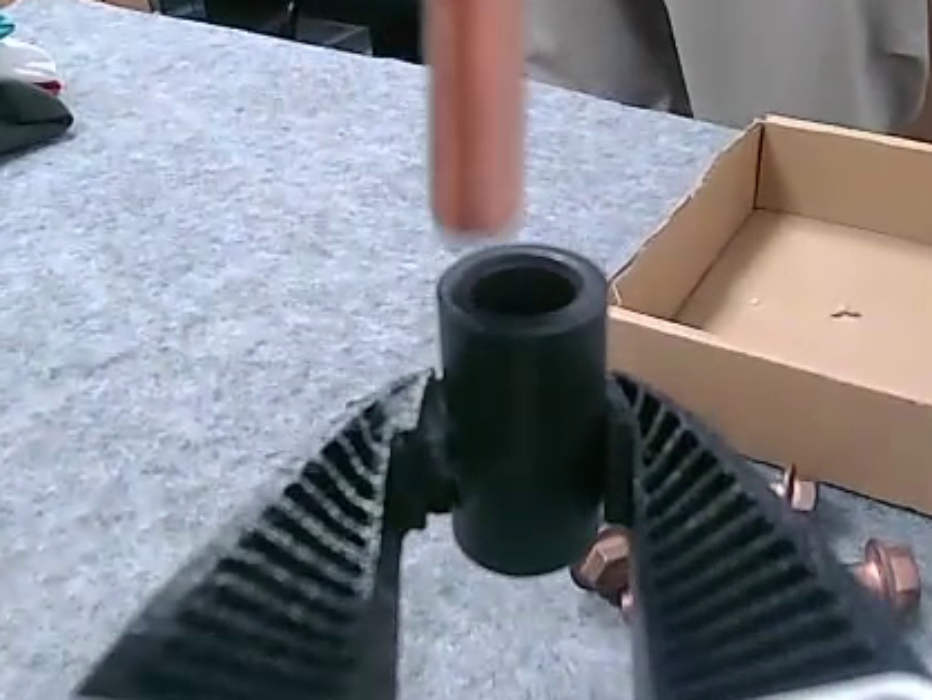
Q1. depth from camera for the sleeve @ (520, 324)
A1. Looks like 111mm.

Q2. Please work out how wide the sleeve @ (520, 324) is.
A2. I'd estimate 19mm.

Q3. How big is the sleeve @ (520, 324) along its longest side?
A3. That's around 42mm.

